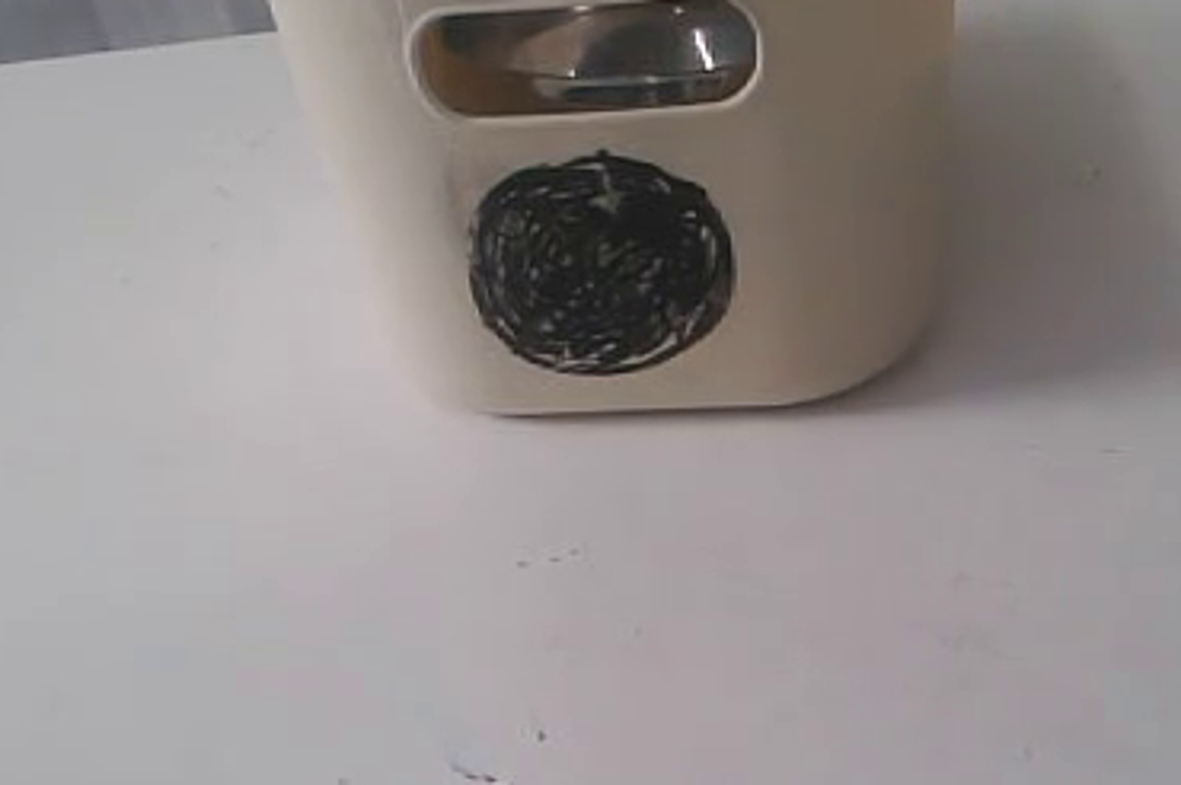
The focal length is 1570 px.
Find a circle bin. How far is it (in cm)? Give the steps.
Location: (633, 138)
Endpoints: (320, 134), (946, 134)
Size in pixels = 946 - 320 = 626 px
Actual size ≈ 15.5 cm
Distance = focal length * actual size / size in pixels = 1570 * 15.5 / 626 = 38.9 cm
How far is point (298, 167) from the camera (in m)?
0.58
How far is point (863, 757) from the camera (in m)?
0.33
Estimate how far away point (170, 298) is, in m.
0.51
